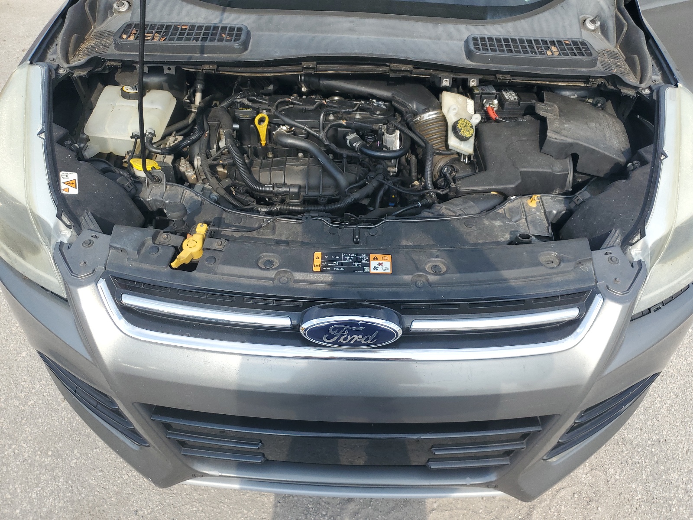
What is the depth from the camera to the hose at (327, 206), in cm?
133.3
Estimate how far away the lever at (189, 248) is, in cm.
98.3
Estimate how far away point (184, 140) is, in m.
1.280
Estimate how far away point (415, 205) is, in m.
1.242
